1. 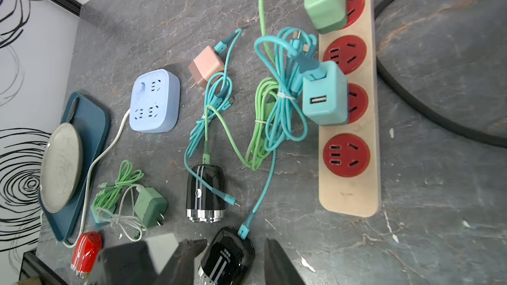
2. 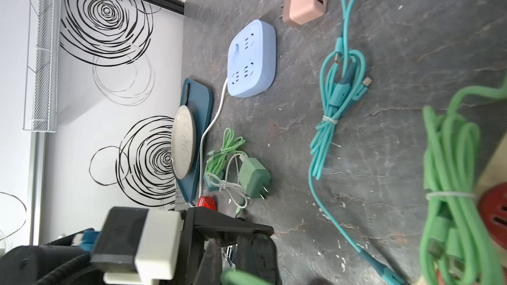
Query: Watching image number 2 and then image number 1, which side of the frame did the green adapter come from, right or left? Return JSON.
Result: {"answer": "right"}
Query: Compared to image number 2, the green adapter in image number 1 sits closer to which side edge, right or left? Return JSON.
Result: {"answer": "left"}
